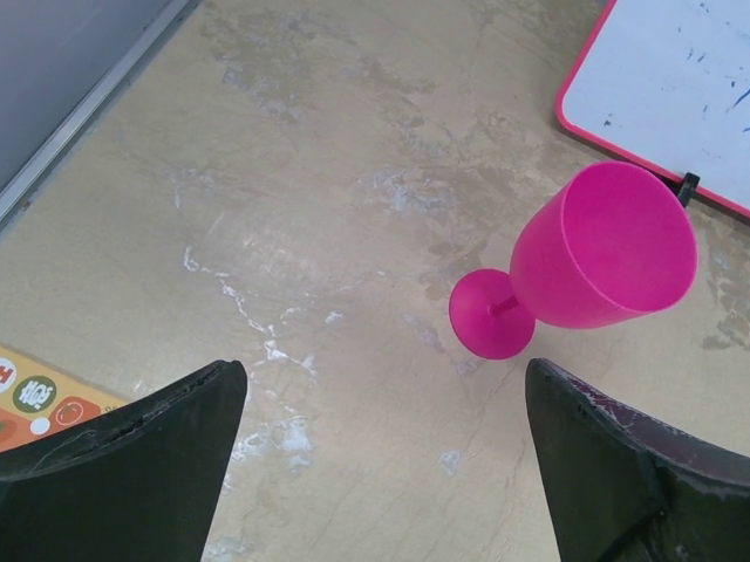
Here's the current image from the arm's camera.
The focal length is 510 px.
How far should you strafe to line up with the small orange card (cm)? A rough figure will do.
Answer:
Left 23 centimetres.
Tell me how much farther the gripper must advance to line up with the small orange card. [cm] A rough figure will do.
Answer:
6 centimetres.
